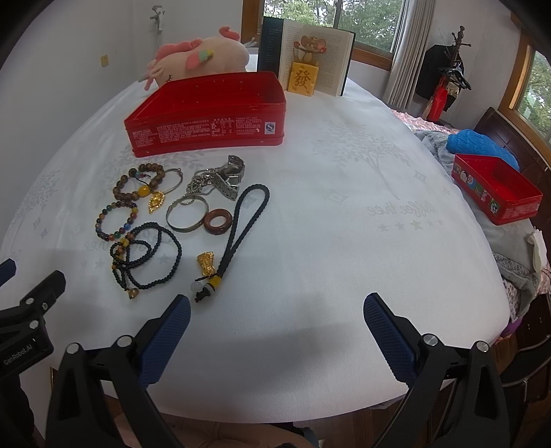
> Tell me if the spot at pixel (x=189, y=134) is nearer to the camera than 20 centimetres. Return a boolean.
False
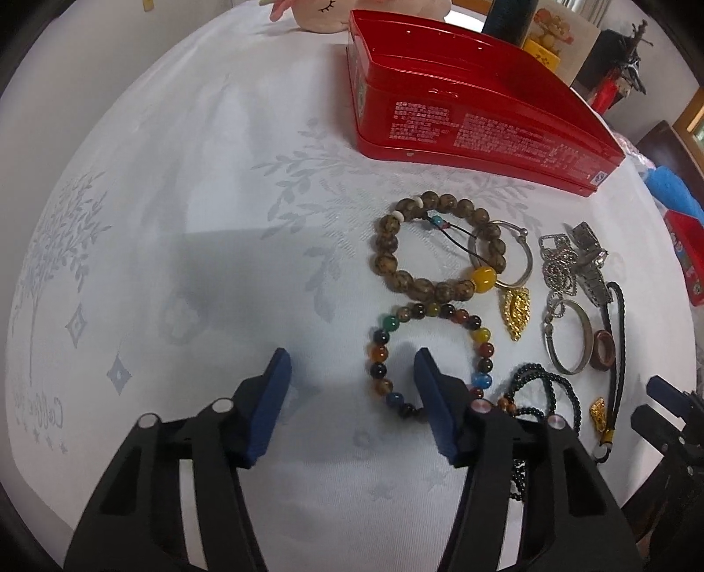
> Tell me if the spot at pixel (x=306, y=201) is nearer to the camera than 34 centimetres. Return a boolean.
True
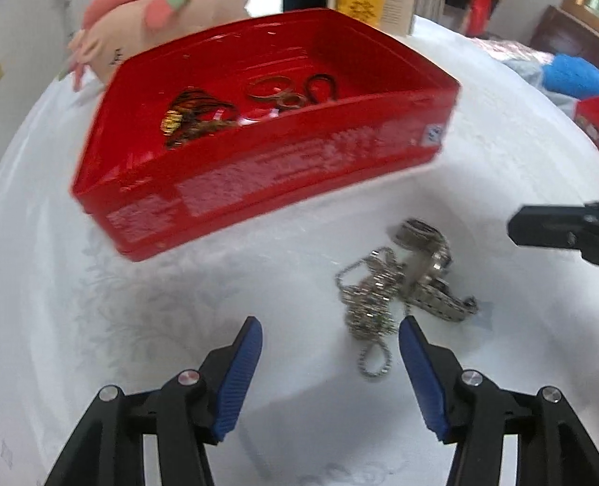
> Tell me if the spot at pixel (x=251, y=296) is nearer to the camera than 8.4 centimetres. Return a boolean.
False
